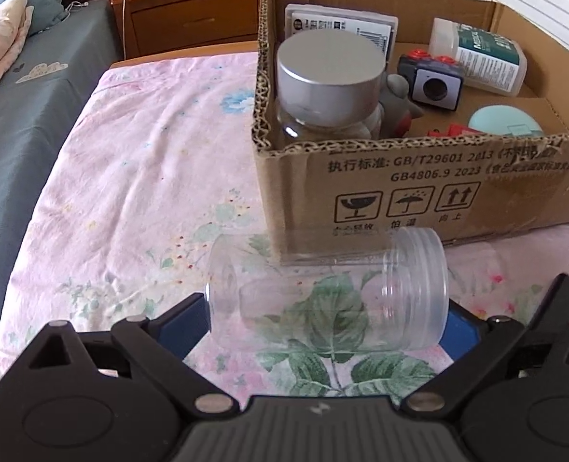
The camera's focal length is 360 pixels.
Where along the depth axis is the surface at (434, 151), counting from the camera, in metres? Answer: 0.126
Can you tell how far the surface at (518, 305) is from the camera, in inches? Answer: 6.3
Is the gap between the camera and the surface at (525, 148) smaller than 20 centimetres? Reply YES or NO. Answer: YES.
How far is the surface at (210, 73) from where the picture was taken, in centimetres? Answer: 31.1
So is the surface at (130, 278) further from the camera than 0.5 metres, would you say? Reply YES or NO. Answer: NO.
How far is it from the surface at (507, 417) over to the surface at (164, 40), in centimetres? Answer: 112.8
